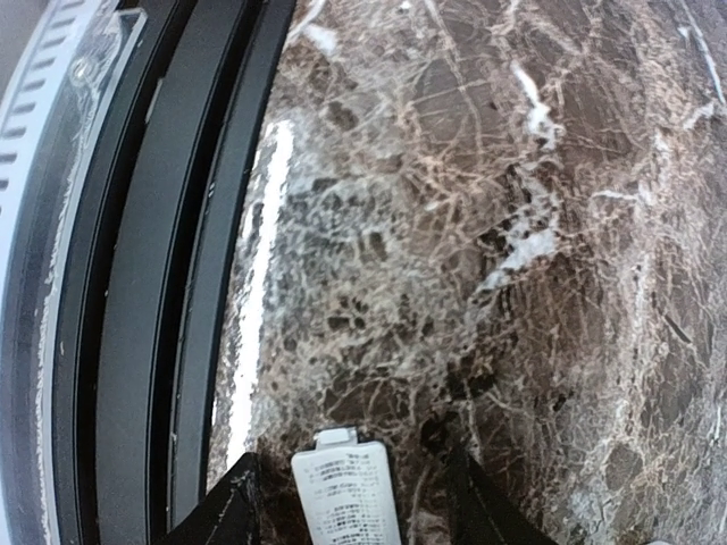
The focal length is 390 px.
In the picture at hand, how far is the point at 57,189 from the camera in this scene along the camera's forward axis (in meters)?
0.10

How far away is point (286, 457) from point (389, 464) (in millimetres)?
28

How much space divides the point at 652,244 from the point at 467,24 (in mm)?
97

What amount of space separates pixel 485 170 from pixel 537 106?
1.27 inches

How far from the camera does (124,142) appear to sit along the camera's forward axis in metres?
0.11

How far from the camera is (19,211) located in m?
0.10

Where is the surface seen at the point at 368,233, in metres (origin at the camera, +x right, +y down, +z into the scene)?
(0.004, -0.011, 0.103)

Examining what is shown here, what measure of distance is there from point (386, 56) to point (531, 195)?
2.43 inches

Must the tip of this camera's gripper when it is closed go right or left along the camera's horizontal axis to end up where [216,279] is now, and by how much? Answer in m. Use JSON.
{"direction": "left", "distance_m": 0.038}

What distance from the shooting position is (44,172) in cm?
10.3

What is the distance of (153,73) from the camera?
0.359 ft

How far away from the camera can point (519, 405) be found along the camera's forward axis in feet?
0.32

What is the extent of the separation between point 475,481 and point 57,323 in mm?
127

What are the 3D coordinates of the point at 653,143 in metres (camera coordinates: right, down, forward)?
(0.108, -0.047, 0.106)

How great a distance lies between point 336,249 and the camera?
0.10 m

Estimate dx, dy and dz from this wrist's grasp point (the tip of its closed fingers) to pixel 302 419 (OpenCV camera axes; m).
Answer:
(-0.014, -0.013, 0.004)

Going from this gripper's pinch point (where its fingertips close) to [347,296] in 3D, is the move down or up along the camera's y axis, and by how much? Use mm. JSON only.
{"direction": "up", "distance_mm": 46}

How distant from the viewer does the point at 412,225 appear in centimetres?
10.3

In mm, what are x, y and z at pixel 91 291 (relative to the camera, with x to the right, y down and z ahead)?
(-81, 6, 102)

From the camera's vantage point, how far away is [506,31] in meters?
0.11

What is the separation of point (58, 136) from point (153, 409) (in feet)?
0.33

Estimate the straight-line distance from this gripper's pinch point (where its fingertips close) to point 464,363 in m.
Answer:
0.04
